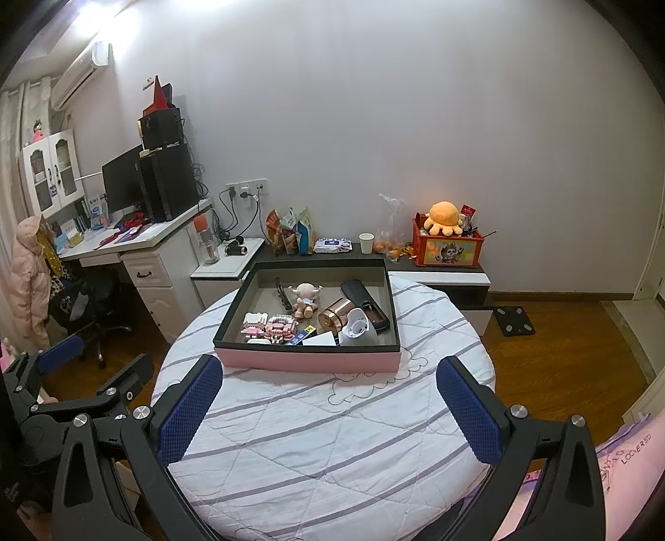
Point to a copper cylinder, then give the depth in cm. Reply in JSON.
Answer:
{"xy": [332, 319], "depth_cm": 40.5}

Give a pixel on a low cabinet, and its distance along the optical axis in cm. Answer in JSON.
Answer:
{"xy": [435, 269], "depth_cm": 112.6}

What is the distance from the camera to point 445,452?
0.794ft

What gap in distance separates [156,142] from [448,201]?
59.00 inches

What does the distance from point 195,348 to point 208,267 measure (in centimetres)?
92.8

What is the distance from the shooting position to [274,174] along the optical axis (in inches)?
48.46

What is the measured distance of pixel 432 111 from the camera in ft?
3.028

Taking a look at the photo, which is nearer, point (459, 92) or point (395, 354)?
point (395, 354)

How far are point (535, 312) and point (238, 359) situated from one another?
183.0 centimetres

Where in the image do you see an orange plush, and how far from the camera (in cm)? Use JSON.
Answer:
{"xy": [445, 218], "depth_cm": 104.6}

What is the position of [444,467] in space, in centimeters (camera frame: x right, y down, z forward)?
(13.9, 21.7, 22.5)

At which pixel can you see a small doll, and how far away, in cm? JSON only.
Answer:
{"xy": [306, 297], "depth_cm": 47.8}

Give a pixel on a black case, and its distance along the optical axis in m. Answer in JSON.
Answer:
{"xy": [364, 297], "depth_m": 0.484}

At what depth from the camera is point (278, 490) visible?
0.224 metres

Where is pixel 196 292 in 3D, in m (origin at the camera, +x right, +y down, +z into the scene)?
(-0.706, 0.038, 1.260)

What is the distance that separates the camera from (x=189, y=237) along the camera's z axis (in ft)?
3.875

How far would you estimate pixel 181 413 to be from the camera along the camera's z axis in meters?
0.072

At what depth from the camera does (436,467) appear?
0.228 m

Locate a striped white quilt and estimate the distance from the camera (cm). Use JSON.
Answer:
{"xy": [332, 424], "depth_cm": 30.0}

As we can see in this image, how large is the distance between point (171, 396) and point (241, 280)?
1.165 metres

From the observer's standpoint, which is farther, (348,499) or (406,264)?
(406,264)

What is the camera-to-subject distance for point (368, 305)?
462 mm

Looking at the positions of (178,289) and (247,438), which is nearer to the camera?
(247,438)
